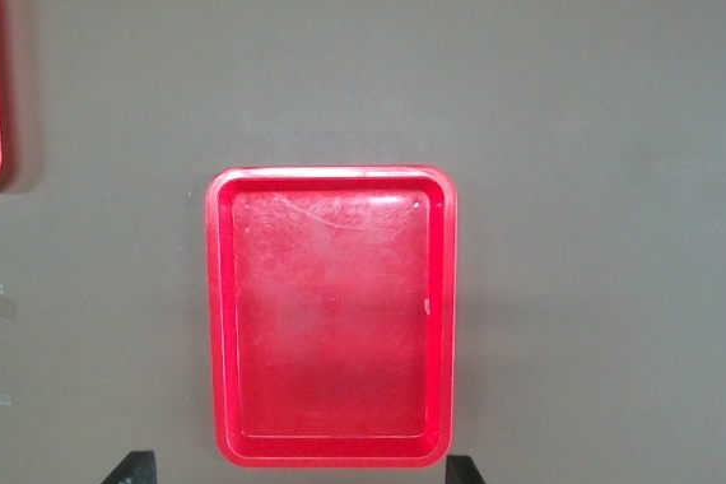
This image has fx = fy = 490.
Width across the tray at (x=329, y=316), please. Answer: About 10.5 inches.
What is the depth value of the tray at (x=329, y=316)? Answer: About 22.1 inches.
